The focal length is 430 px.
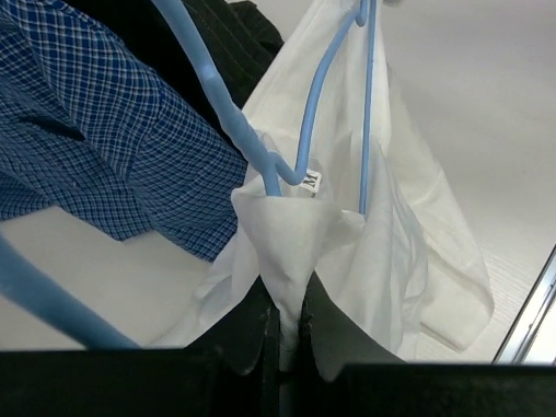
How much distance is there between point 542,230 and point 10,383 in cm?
48.6

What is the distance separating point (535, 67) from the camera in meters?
0.503

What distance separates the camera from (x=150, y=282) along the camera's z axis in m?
0.474

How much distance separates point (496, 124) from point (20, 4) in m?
0.464

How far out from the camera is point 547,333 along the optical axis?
0.383 meters

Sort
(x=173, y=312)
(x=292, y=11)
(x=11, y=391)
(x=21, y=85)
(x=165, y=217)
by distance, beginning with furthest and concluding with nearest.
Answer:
1. (x=292, y=11)
2. (x=173, y=312)
3. (x=165, y=217)
4. (x=21, y=85)
5. (x=11, y=391)

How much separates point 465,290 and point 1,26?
0.405m

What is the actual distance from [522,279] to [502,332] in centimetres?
5.7

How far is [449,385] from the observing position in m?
0.032

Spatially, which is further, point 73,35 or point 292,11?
point 292,11

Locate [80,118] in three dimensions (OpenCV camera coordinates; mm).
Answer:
(-119, -54, 259)

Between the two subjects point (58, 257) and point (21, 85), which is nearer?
point (21, 85)

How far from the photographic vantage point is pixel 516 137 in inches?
18.52

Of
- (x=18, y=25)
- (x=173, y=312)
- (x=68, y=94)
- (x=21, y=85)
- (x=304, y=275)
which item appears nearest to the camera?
(x=304, y=275)

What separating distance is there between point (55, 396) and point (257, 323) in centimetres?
6.2

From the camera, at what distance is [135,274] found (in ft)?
1.581

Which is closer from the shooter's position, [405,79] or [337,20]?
[337,20]

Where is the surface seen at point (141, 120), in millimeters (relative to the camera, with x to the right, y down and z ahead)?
(-83, -53, 265)

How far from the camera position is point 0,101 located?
0.325 m

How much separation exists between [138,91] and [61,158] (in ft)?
0.648

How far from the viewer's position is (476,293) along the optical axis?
40.3cm

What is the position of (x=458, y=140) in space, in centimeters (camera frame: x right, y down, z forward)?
(20.4, -7.7, 48.1)

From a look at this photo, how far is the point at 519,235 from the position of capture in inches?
16.76
